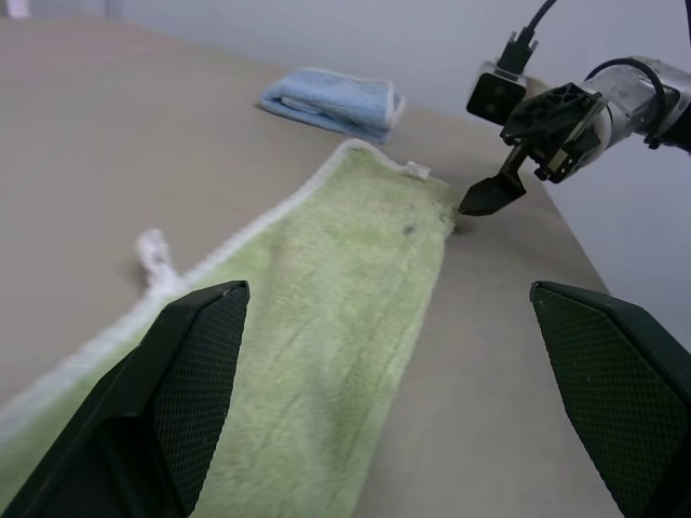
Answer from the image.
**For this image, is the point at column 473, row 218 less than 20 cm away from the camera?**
No.

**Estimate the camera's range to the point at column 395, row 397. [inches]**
The point at column 395, row 397 sits about 7.6 in away.

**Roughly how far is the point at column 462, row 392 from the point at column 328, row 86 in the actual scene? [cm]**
Roughly 38.6 cm.

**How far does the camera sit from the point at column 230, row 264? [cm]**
The point at column 230, row 264 sits about 23.4 cm away.

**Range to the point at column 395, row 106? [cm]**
I'd say 47.6 cm.

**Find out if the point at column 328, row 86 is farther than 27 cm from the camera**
Yes.

